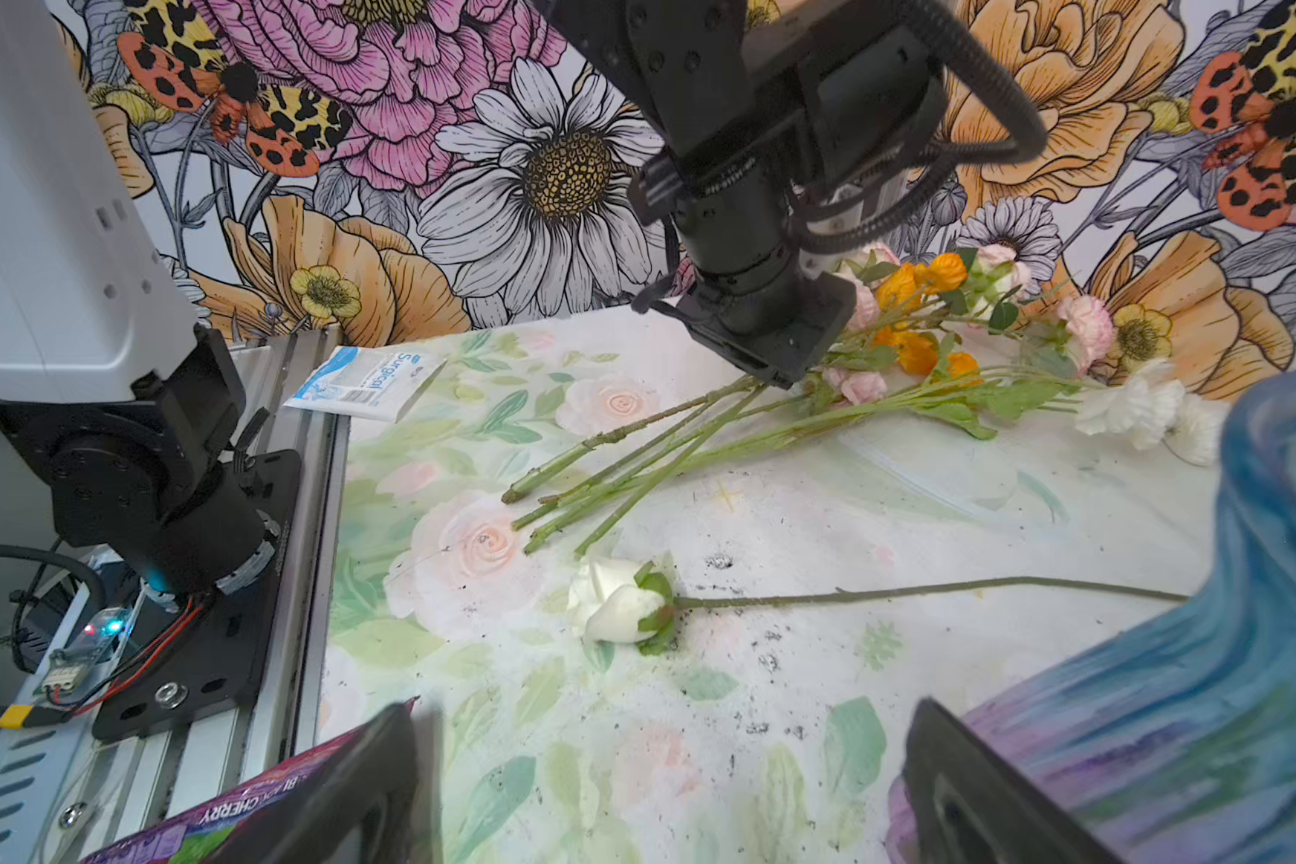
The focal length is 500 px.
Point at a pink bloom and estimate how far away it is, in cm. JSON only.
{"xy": [1083, 311], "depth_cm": 46.2}
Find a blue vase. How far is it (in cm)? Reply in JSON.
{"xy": [1206, 735], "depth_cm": 11.0}
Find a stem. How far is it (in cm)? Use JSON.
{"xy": [840, 596], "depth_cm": 32.1}
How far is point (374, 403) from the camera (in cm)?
45.4
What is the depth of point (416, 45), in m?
0.454
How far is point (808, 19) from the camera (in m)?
0.210
